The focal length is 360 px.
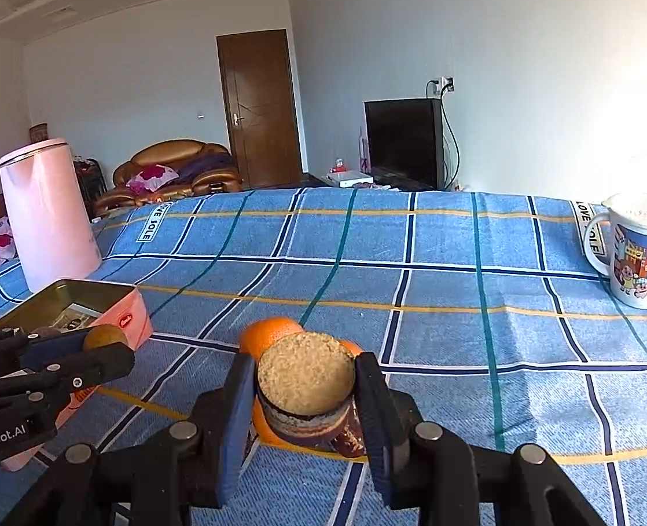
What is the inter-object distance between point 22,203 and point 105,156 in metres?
4.204

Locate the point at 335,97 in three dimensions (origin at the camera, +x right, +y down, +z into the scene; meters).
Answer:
(0.126, -1.530, 3.051)

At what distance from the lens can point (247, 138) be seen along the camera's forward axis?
13.970ft

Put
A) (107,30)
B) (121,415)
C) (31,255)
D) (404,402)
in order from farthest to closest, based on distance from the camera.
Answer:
(107,30) > (31,255) > (121,415) > (404,402)

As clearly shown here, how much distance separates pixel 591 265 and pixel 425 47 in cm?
173.5

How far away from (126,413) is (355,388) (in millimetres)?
192

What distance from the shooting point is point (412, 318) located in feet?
0.966

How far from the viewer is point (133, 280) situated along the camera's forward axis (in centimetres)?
41.2

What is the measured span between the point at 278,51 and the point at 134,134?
82.08 inches

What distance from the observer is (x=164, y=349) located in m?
0.279

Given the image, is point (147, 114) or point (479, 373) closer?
point (479, 373)

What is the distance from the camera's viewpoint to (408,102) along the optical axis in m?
1.608

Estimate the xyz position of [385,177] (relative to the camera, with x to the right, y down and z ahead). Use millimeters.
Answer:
(372, -511, 2076)

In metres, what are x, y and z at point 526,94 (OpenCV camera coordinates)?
(0.779, -0.640, 1.083)

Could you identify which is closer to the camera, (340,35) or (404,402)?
(404,402)

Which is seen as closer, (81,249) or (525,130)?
(81,249)

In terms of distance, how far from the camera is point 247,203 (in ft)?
1.613

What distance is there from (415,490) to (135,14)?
16.202 feet

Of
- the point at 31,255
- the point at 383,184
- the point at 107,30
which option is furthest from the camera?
the point at 107,30

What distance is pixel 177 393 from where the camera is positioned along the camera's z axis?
0.227 meters

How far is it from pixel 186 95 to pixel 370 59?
8.519 feet

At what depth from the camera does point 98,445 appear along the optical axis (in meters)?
0.176

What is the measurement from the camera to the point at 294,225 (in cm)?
44.8
